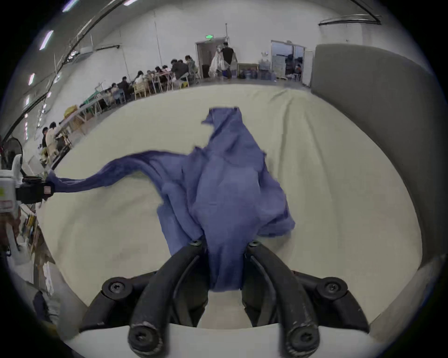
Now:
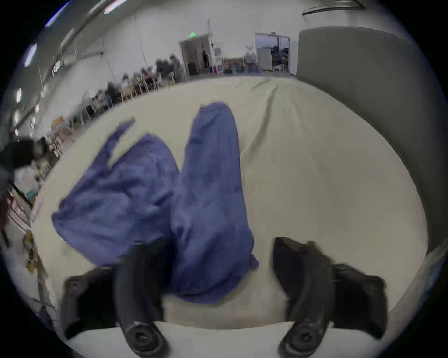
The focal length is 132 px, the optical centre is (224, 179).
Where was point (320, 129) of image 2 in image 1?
[328, 146]
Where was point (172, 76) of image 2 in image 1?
[186, 76]
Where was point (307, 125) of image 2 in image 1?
[318, 141]
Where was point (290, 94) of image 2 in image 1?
[303, 108]
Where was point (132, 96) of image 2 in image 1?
[145, 93]
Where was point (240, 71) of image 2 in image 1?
[253, 78]
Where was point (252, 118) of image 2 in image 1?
[269, 130]
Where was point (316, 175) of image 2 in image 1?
[322, 187]
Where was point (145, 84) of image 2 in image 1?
[159, 81]
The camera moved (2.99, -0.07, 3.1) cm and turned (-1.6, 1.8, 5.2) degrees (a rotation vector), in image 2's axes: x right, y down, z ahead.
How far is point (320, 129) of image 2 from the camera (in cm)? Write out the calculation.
Match in image 1: (328, 146)
Lens distortion: too large to triangulate
Depth ≈ 27.1 cm
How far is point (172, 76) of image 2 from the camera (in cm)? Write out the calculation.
Match in image 1: (186, 76)
Lens distortion: too large to triangulate
Depth ≈ 344.4 cm
